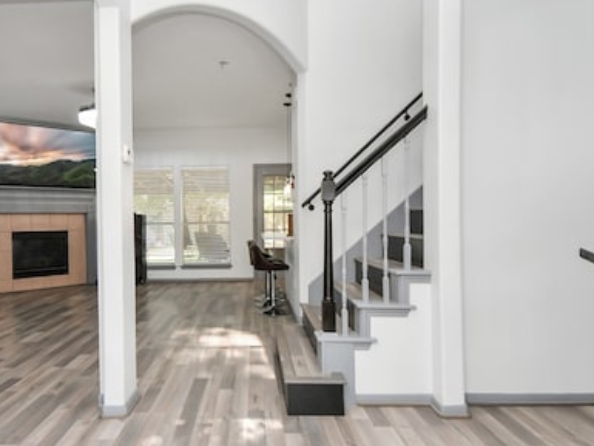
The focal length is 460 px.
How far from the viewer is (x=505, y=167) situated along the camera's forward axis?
3077mm

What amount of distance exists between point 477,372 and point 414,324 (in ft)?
1.69

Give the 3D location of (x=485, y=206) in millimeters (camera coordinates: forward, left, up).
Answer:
(3076, -1159, 106)

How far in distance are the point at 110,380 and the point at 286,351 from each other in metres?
1.30

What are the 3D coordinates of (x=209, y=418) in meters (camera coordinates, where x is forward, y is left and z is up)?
(2.74, 0.54, -1.18)

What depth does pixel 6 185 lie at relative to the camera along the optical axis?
22.0 ft

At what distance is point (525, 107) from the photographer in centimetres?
308

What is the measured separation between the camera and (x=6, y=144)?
6651mm

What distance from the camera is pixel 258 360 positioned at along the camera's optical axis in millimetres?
3879

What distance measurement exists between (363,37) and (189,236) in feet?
16.6

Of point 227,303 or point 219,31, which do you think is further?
point 227,303

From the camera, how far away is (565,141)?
3.10 m

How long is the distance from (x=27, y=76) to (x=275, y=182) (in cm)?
449

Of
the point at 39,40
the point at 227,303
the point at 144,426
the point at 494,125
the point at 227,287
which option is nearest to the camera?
the point at 144,426

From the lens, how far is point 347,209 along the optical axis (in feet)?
14.0

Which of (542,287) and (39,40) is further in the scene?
(39,40)

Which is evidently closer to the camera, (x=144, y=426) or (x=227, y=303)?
(x=144, y=426)

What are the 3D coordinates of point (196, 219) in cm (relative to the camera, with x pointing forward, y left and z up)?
(824, 186, 5)

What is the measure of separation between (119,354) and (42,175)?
18.4 feet

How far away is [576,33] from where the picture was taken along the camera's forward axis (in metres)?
3.10

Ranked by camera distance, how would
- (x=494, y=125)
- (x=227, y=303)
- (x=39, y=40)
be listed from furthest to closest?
(x=227, y=303), (x=39, y=40), (x=494, y=125)

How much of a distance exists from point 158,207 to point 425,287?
6.17 meters

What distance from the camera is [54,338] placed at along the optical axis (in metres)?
4.37
